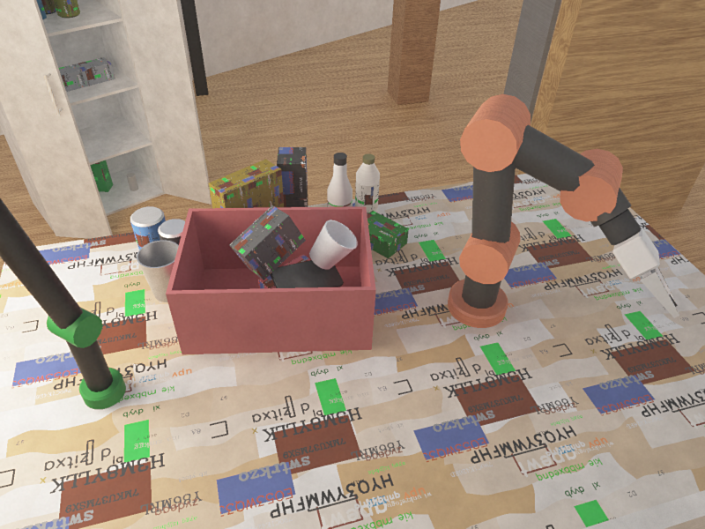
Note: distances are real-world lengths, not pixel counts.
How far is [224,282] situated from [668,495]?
0.949m

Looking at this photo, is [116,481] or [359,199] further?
[359,199]

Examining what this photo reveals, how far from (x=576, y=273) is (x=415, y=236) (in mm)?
393

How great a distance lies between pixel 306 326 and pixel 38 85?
5.133 feet

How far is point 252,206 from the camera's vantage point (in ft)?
4.202

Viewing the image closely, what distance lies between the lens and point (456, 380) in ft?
3.641

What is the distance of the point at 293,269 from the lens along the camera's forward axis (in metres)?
1.178

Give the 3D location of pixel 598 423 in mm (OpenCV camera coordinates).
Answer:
(451, 291, 1045)

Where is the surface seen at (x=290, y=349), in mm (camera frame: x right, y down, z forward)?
(-125, 171, 1148)

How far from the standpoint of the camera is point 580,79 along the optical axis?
6.824ft

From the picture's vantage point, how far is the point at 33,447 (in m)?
0.982

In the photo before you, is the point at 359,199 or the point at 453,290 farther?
the point at 359,199

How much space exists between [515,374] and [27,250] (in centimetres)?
87.2

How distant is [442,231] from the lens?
4.789 feet

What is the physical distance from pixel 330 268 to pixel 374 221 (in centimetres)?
23.6

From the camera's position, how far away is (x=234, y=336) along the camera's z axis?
1113 millimetres

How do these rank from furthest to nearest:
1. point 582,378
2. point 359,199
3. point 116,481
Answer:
point 359,199 > point 582,378 > point 116,481

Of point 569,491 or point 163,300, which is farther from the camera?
point 163,300

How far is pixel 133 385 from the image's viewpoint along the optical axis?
1.082 m

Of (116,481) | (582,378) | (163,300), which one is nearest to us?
(116,481)

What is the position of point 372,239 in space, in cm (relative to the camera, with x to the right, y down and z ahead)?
(4.8, -6.0, 137.6)

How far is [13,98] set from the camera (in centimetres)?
206.1

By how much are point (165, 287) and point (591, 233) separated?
1053 mm
